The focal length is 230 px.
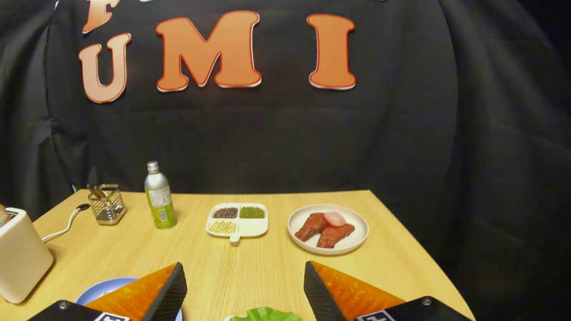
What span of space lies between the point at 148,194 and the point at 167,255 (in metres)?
0.182

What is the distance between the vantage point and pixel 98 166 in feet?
2.769

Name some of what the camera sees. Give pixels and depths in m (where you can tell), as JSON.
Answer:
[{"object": "blue plate", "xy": [105, 289]}, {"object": "green bottle", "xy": [160, 196], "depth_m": 0.513}, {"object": "wire basket", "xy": [107, 204]}, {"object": "white toaster", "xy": [7, 255]}, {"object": "wooden table", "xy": [226, 269], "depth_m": 0.418}]

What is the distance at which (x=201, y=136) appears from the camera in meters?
0.787

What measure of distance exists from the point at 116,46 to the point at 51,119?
582mm

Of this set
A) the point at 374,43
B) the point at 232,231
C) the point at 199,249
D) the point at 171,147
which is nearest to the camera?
the point at 199,249

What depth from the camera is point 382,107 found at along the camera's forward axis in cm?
76.1

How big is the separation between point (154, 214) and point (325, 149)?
1.951ft

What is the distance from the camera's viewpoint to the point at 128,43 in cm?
64.9

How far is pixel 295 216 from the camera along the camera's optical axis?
59.9 cm

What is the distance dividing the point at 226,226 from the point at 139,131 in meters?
0.573

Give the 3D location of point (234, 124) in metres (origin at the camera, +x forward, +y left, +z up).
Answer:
(0.775, 0.169, 0.143)

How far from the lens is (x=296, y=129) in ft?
2.579

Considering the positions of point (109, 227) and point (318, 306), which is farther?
point (109, 227)

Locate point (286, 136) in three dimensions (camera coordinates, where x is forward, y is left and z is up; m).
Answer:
(0.793, -0.006, 0.094)

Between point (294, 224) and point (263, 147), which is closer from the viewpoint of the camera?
point (294, 224)

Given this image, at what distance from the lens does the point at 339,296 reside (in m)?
0.096

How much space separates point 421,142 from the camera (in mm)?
783
